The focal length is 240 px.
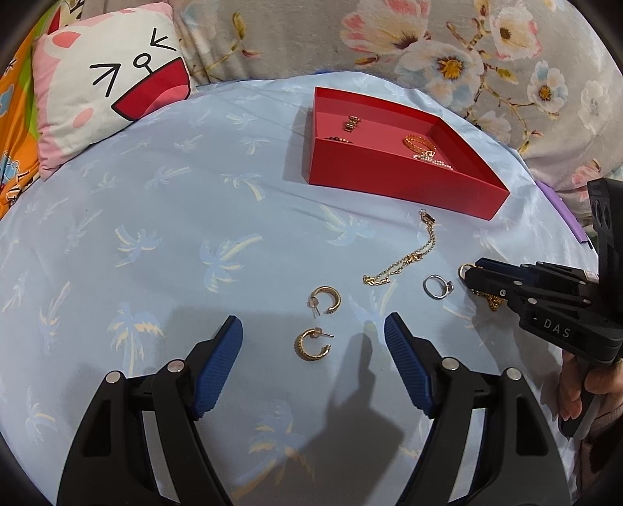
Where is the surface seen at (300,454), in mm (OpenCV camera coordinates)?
(-6, 96, 83)

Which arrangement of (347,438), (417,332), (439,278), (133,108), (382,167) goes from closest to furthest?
(347,438) < (417,332) < (439,278) < (382,167) < (133,108)

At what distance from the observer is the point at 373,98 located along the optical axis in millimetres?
344

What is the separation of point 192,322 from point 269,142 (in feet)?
0.776

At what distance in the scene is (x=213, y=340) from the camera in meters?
0.088

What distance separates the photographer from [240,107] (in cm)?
32.8

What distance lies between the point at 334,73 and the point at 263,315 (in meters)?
0.520

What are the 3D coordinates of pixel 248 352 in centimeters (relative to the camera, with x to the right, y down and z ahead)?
(-3.3, 5.2, 11.5)

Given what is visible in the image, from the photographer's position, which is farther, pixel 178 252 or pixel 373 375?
pixel 178 252

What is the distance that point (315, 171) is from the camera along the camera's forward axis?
0.691ft

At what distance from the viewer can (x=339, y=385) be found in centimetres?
11.0

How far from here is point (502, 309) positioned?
15.6cm

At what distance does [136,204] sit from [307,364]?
0.644ft

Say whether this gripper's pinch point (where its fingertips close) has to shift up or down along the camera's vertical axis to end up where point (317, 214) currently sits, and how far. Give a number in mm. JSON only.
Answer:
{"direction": "up", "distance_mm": 65}

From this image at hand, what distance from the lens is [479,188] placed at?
209 millimetres

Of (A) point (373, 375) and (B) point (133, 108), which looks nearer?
(A) point (373, 375)

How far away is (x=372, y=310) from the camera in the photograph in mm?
143

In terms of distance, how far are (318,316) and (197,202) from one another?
0.445ft

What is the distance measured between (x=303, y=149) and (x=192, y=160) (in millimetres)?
131

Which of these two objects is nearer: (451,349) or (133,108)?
(451,349)

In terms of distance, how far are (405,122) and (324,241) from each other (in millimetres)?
347

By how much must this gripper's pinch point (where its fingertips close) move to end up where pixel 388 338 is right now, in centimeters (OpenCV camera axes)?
(3.8, 0.8, -2.1)

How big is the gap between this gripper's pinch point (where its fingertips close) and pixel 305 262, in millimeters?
40

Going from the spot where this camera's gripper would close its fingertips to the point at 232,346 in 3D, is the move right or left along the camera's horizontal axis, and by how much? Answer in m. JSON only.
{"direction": "left", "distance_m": 0.036}

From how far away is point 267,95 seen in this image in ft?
1.220

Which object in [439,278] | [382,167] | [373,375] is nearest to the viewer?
[373,375]

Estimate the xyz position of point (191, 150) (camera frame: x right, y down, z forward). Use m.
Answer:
(-0.144, -0.122, 0.243)
